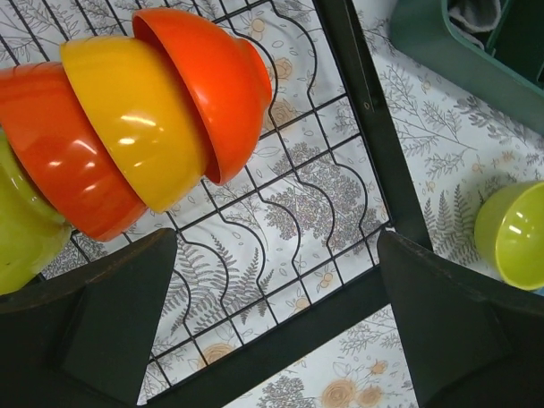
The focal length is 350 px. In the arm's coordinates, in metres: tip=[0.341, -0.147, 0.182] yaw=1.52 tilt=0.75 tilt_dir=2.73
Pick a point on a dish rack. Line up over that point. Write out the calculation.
Dish rack: pixel (325, 318)
Where the gripper would land: (219, 184)
Offset right in the picture ≈ 0.081 m
Offset up in the picture ≈ -0.115 m
Picture right, in the arm's axes = (cos(yaw), sin(yaw)) = (cos(1.52), sin(1.52)) = (0.051, 0.999)
Picture up, in the arm's axes = (-sin(yaw), cos(yaw)) = (-0.999, 0.051)
Move = offset right × picture right + offset up × picture up = 0.081 × (0.051, 0.999) + (-0.115) × (-0.999, 0.051) = (0.119, 0.075) m
Goal = tip + move = (0.341, -0.147) + (0.119, 0.075) = (0.460, -0.072) m
Length of the move = √(0.119² + 0.075²) = 0.141 m
Lined up to begin with (within 0.02 m)? 0.141 ≥ 0.02, so no
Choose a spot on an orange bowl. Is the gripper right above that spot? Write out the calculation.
Orange bowl: pixel (221, 70)
Where the gripper would land: (219, 184)
Offset right in the picture ≈ -0.013 m
Offset up in the picture ≈ 0.075 m
Picture right, in the arm's axes = (cos(yaw), sin(yaw)) = (cos(1.52), sin(1.52)) = (0.051, 0.999)
Picture up, in the arm's axes = (-sin(yaw), cos(yaw)) = (-0.999, 0.051)
Move = offset right × picture right + offset up × picture up = -0.013 × (0.051, 0.999) + 0.075 × (-0.999, 0.051) = (-0.076, -0.009) m
Goal = tip + move = (0.341, -0.147) + (-0.076, -0.009) = (0.265, -0.156) m
Length of the move = √((-0.076)² + (-0.009)²) = 0.077 m
Lined up (within 0.02 m)? 0.077 ≥ 0.02, so no
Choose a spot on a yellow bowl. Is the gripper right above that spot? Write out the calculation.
Yellow bowl: pixel (130, 90)
Where the gripper would land: (219, 184)
Offset right in the picture ≈ -0.057 m
Offset up in the picture ≈ 0.064 m
Picture right, in the arm's axes = (cos(yaw), sin(yaw)) = (cos(1.52), sin(1.52)) = (0.051, 0.999)
Picture up, in the arm's axes = (-sin(yaw), cos(yaw)) = (-0.999, 0.051)
Move = offset right × picture right + offset up × picture up = -0.057 × (0.051, 0.999) + 0.064 × (-0.999, 0.051) = (-0.067, -0.054) m
Goal = tip + move = (0.341, -0.147) + (-0.067, -0.054) = (0.274, -0.201) m
Length of the move = √((-0.067)² + (-0.054)²) = 0.086 m
Lined up (within 0.02 m)? 0.086 ≥ 0.02, so no
